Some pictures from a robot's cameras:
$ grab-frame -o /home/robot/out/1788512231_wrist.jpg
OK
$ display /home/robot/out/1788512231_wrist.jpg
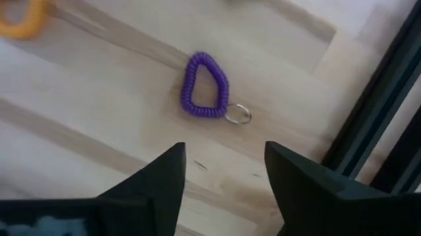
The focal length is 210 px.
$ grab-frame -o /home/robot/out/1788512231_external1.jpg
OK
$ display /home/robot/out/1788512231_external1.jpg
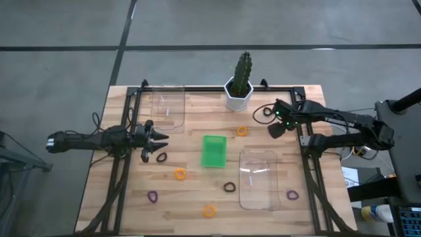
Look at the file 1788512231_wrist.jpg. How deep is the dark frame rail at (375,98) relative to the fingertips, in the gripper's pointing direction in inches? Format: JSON {"estimate_in": 3.0}
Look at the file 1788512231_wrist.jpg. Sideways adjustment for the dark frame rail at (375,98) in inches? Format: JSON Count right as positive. {"right_in": 5.0}
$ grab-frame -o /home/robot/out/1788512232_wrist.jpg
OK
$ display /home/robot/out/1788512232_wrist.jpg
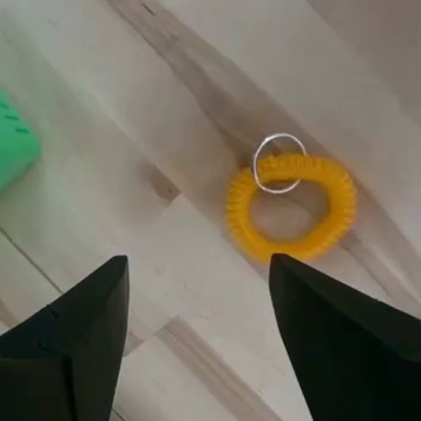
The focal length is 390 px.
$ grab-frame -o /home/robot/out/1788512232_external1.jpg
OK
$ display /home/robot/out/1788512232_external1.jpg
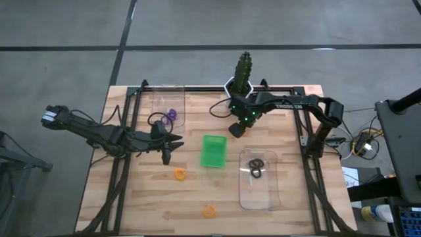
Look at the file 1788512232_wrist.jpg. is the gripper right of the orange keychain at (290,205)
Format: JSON {"estimate": false}
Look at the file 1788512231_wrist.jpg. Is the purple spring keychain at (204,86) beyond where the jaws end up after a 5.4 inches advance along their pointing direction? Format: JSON {"estimate": false}
